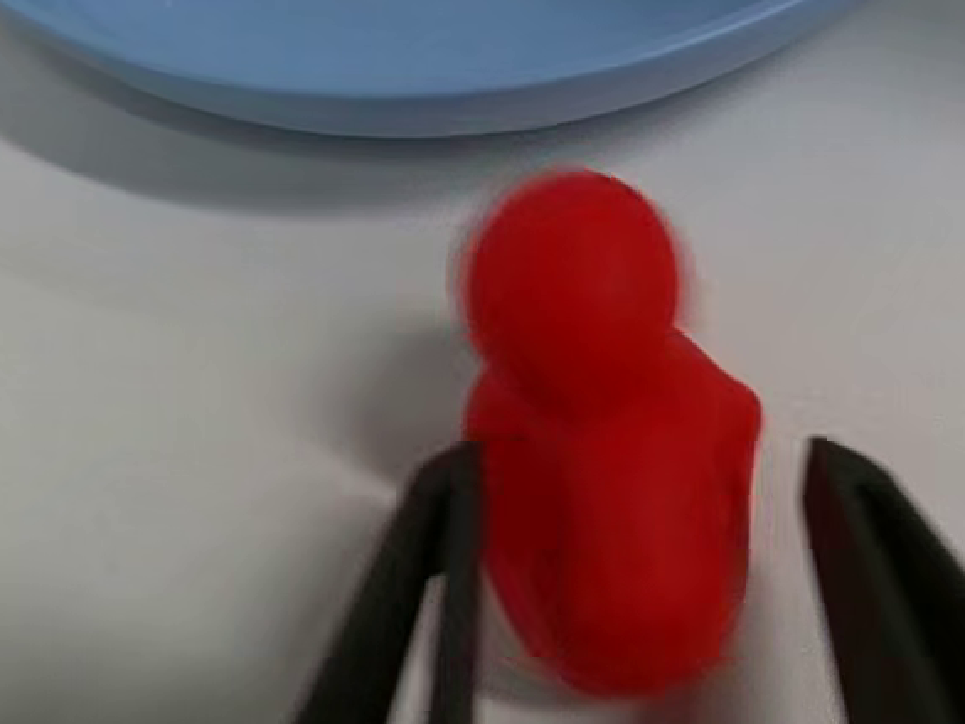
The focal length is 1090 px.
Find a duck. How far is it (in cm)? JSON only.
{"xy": [600, 458], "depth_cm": 11.0}
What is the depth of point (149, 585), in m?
0.146
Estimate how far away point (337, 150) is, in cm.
17.4
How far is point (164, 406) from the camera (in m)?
0.157
